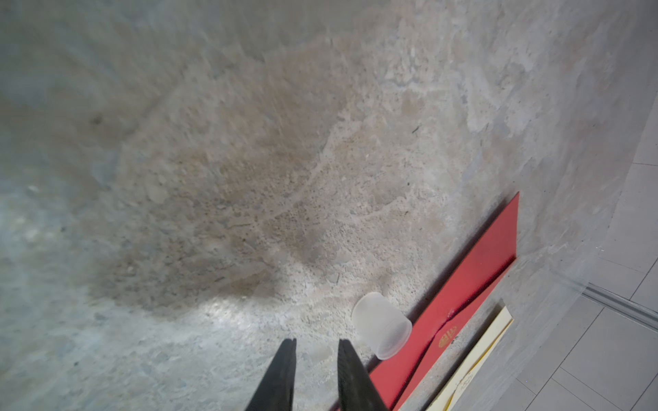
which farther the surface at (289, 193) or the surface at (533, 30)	the surface at (533, 30)
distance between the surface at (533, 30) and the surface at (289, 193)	6.3in
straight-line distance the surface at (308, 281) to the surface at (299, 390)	3.1in
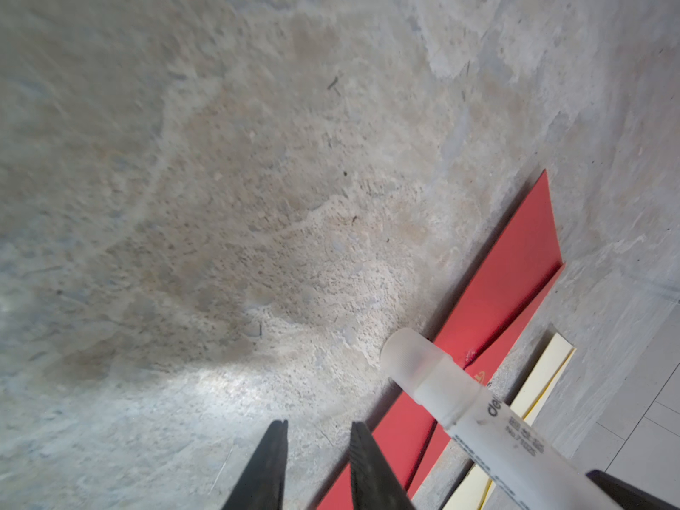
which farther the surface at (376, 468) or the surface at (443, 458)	the surface at (443, 458)
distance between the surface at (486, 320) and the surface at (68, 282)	8.1in
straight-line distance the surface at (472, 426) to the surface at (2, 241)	6.0in
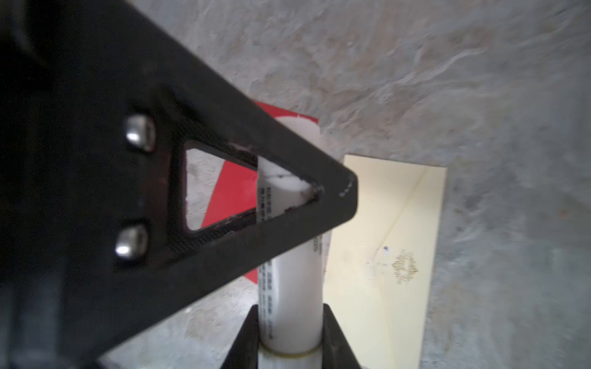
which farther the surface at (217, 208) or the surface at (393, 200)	the surface at (217, 208)
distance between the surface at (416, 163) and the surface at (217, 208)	10.4in
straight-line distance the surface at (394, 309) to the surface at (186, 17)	20.6in
